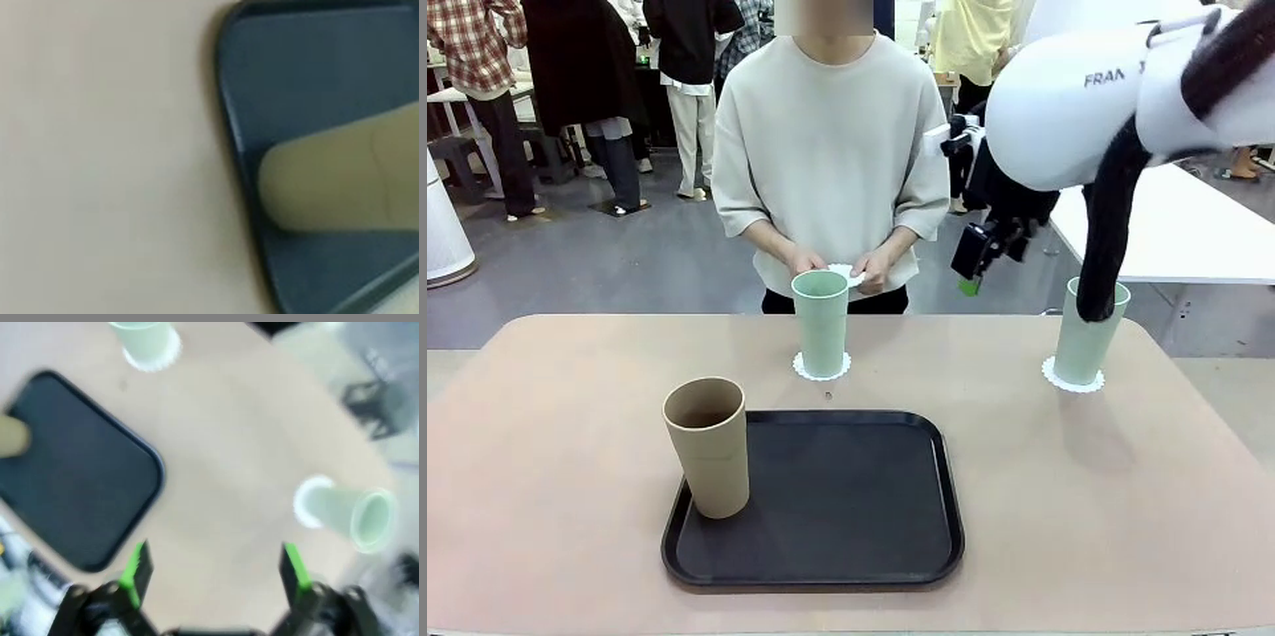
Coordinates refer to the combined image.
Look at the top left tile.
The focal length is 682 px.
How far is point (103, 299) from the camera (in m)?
0.383
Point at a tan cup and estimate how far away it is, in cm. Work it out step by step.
Pixel: (374, 169)
Endpoints: (381, 115), (381, 230)
Size in pixels = 230 - 115 = 115 px
Actual size ≈ 7.4 cm
Depth = focal length * actual size / size in pixels = 682 * 7.4 / 115 = 43.9 cm
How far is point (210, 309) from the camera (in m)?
0.444
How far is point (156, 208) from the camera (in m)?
0.420
